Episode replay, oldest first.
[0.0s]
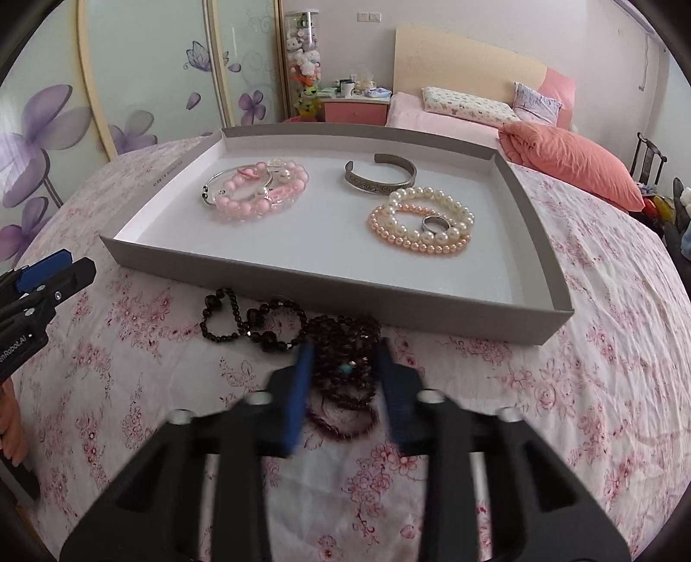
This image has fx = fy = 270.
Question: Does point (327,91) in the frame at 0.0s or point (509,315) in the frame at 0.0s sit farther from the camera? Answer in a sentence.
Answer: In terms of distance to the camera, between point (327,91) in the frame at 0.0s and point (509,315) in the frame at 0.0s the larger belongs to point (327,91) in the frame at 0.0s.

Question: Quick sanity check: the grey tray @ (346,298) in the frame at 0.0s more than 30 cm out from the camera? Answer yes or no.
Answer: No

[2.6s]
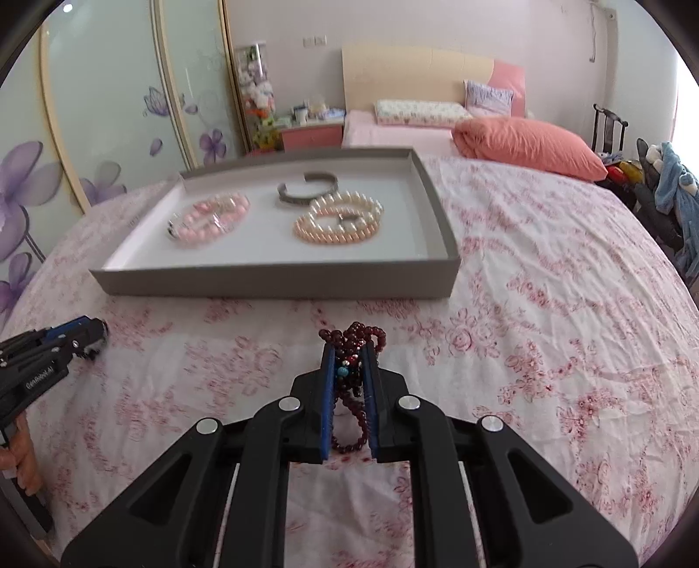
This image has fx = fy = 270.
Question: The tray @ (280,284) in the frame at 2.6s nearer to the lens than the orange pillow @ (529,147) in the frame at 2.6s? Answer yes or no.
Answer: Yes

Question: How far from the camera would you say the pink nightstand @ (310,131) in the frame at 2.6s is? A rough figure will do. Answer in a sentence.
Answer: The pink nightstand @ (310,131) in the frame at 2.6s appears at a camera distance of 166 cm.

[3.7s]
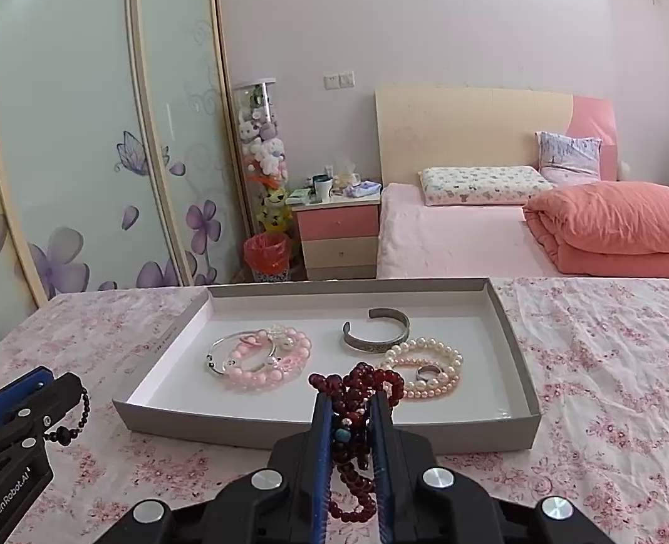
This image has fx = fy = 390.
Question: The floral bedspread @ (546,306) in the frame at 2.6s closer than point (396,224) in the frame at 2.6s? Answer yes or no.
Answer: Yes

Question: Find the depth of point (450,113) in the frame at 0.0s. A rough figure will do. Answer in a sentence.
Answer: The range from the camera to point (450,113) in the frame at 0.0s is 129 cm.

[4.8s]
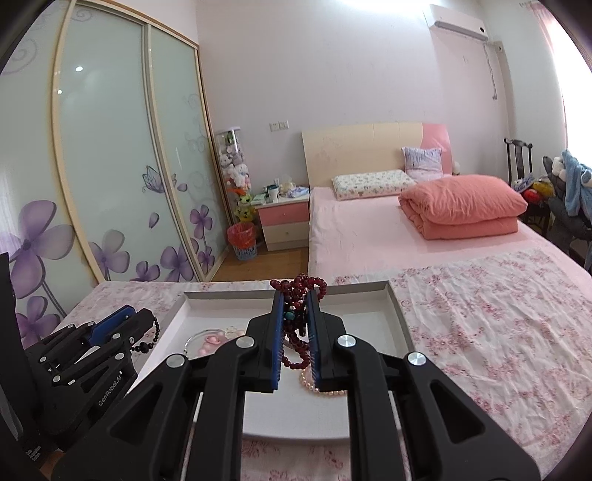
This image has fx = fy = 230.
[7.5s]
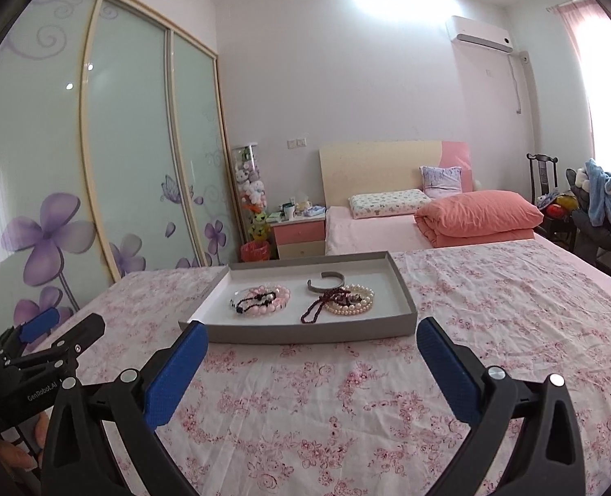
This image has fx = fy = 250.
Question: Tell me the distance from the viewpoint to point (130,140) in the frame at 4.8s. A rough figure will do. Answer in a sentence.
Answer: The camera is separated from point (130,140) in the frame at 4.8s by 100 cm.

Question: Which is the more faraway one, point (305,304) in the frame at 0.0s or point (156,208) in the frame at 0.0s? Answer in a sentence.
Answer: For point (305,304) in the frame at 0.0s versus point (156,208) in the frame at 0.0s, the deeper object is point (156,208) in the frame at 0.0s.

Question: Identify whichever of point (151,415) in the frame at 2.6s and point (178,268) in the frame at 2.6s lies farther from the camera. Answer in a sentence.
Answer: Of the pair point (151,415) in the frame at 2.6s and point (178,268) in the frame at 2.6s, the one farther out is point (178,268) in the frame at 2.6s.

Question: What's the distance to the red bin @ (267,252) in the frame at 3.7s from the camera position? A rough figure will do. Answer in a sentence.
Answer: The range from the camera to the red bin @ (267,252) in the frame at 3.7s is 203 cm.

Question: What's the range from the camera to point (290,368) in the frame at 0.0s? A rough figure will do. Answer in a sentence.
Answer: Judging by eye, point (290,368) in the frame at 0.0s is 9 cm from the camera.

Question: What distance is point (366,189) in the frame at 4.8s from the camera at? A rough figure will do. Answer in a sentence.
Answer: Point (366,189) in the frame at 4.8s lies at roughly 164 cm from the camera.

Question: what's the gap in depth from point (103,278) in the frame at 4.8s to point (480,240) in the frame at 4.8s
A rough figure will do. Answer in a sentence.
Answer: The additional distance from the camera to point (480,240) in the frame at 4.8s, beyond point (103,278) in the frame at 4.8s, is 12 cm.

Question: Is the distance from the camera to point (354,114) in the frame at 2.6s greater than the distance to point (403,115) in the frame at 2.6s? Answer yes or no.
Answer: Yes

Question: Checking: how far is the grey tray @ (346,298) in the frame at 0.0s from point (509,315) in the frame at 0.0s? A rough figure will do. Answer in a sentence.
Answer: As the crow flies, the grey tray @ (346,298) in the frame at 0.0s to point (509,315) in the frame at 0.0s is 8 cm.

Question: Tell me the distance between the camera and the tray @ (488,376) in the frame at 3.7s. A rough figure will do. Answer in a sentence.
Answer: The z-distance from the camera to the tray @ (488,376) in the frame at 3.7s is 29 cm.

